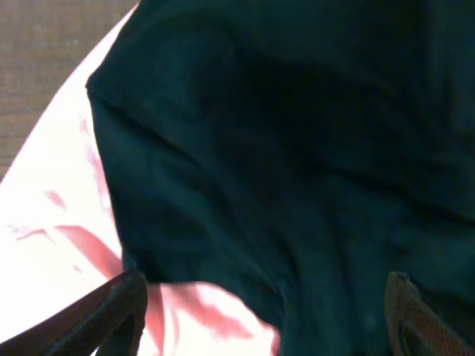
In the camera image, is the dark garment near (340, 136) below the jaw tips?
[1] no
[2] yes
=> 1
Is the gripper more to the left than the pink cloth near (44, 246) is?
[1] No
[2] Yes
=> 1
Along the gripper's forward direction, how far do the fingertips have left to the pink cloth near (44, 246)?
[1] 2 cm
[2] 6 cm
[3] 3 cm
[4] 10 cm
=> 2
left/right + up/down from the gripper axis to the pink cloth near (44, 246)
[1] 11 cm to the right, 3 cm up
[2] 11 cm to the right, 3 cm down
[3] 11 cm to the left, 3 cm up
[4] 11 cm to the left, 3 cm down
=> 4
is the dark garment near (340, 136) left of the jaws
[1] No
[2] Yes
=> 1
